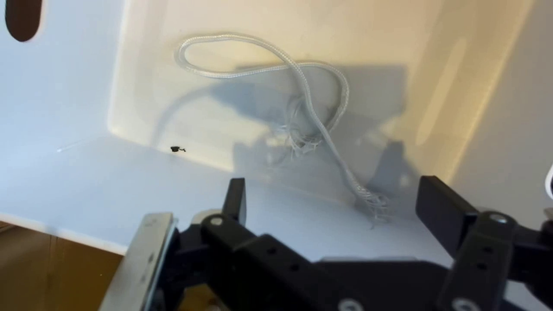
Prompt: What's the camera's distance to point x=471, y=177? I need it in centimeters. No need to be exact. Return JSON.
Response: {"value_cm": 30}

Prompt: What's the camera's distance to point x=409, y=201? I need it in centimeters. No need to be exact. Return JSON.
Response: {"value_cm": 33}

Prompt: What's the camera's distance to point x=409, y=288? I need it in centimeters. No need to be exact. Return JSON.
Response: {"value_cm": 8}

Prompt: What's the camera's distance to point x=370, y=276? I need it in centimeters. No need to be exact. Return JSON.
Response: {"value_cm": 9}

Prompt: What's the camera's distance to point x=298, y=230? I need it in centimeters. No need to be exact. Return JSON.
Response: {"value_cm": 26}

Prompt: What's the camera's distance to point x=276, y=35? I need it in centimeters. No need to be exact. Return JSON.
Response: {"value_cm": 29}

